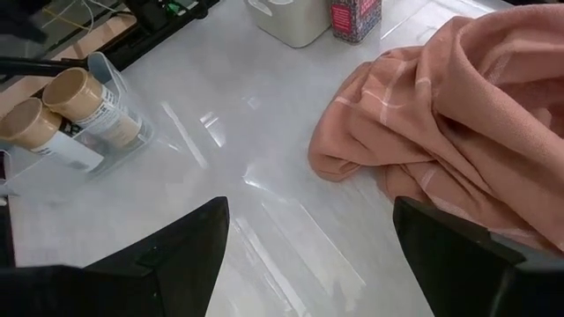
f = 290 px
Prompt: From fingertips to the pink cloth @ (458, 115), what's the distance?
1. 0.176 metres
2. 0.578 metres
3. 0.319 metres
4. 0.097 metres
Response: 1. 0.176 metres

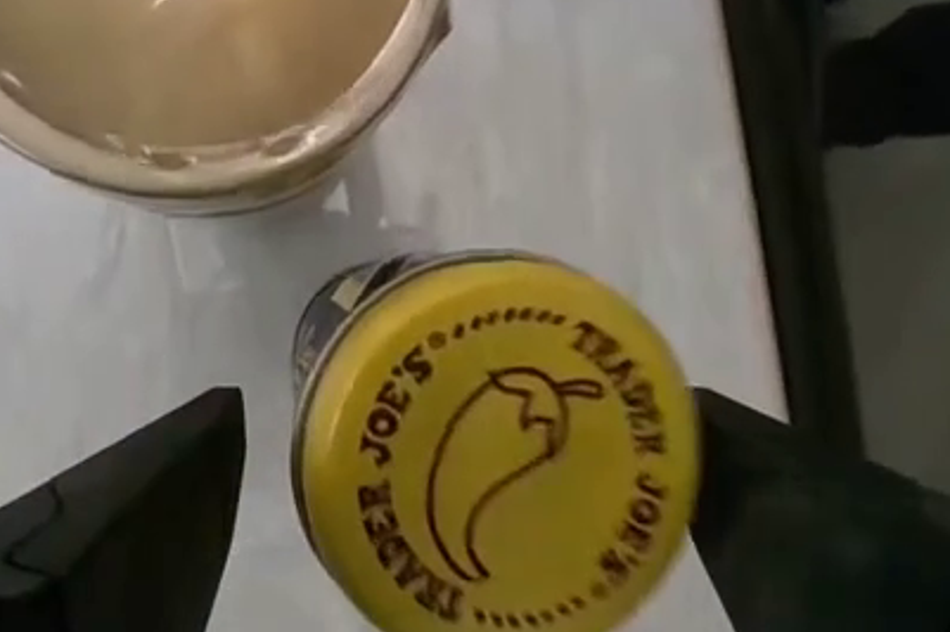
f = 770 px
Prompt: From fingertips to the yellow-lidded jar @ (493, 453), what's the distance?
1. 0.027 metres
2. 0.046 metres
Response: 1. 0.027 metres

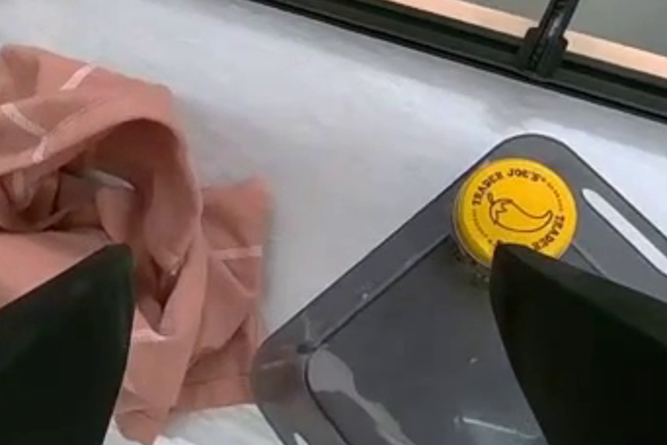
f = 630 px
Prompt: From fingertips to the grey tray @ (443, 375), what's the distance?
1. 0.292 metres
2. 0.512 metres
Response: 1. 0.292 metres

